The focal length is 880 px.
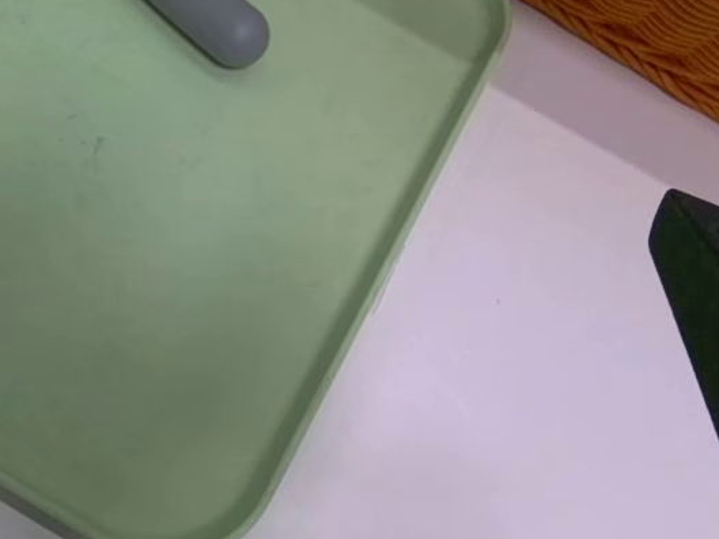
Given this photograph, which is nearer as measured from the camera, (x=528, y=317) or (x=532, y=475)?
(x=532, y=475)

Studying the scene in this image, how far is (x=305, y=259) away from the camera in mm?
304

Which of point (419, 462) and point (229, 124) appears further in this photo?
point (229, 124)

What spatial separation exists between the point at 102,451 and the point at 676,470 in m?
0.193

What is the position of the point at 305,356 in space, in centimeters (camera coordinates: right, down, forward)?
(-1.9, 2.9, 29.1)

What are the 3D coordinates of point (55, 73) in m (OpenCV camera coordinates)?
(-0.109, -0.070, 0.302)

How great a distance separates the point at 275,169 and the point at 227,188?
0.76 inches

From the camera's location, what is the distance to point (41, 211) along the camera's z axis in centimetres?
28.3

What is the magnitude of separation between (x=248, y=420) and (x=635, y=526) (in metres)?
0.133

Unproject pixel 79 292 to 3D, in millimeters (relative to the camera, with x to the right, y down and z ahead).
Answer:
(-91, 8, 277)

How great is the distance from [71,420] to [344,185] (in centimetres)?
12.6

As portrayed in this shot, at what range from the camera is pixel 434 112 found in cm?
34.2

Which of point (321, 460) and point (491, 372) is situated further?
point (491, 372)

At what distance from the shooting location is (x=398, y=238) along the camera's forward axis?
0.309 meters

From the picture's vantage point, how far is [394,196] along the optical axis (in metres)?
0.323

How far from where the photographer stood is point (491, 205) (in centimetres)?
33.6

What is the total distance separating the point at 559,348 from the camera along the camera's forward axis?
1.055ft

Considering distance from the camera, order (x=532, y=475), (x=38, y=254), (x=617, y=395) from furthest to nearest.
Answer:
(x=617, y=395), (x=532, y=475), (x=38, y=254)

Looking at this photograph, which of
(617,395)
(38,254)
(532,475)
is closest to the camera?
(38,254)

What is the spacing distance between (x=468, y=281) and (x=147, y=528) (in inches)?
5.51

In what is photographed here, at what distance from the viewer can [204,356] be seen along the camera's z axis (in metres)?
0.281

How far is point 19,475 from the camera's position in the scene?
9.90 inches

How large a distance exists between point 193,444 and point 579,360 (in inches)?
5.48
